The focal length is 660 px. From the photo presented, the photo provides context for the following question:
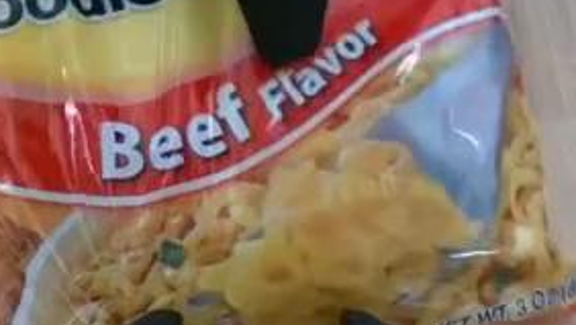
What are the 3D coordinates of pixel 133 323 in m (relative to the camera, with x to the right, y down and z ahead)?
(-0.024, 0.025, 0.097)

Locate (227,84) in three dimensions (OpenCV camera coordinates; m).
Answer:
(-0.010, -0.012, 0.107)

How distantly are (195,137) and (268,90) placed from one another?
1.4 centimetres

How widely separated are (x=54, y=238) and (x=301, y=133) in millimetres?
43

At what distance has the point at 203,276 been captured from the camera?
0.336 feet

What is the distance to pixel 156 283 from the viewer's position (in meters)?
0.102

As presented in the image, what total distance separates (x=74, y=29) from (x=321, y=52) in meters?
0.040

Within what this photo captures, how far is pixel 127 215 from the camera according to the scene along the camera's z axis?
0.103 meters

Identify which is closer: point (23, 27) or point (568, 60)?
point (23, 27)

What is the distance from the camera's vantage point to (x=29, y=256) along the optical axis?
0.101m

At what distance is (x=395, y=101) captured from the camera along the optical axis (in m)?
0.109

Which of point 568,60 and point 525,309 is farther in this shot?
point 568,60

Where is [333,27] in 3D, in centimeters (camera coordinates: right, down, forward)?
(0.7, -2.1, 10.9)

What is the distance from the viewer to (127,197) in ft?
0.338

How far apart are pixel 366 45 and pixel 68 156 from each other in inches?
1.99

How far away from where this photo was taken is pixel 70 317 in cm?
10.0

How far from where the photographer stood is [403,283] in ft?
0.356

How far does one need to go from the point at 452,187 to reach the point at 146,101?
50 millimetres

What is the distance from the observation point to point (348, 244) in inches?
4.11

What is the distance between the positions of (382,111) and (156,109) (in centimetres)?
3.6

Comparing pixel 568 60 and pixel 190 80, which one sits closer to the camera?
pixel 190 80
